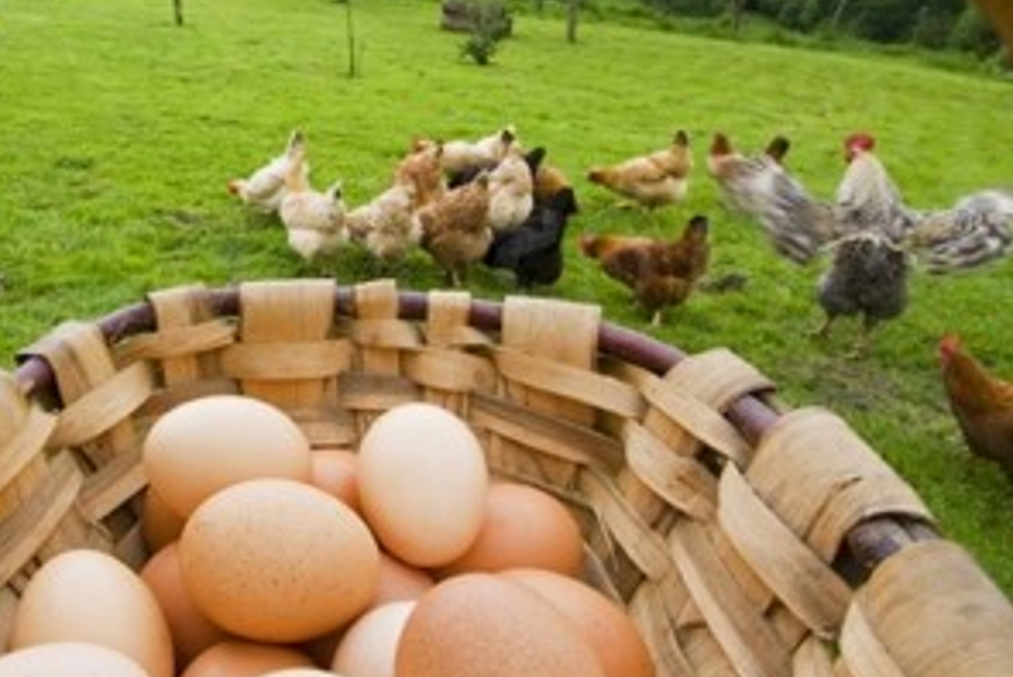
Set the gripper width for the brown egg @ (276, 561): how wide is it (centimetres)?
4.0
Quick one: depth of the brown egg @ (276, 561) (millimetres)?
304
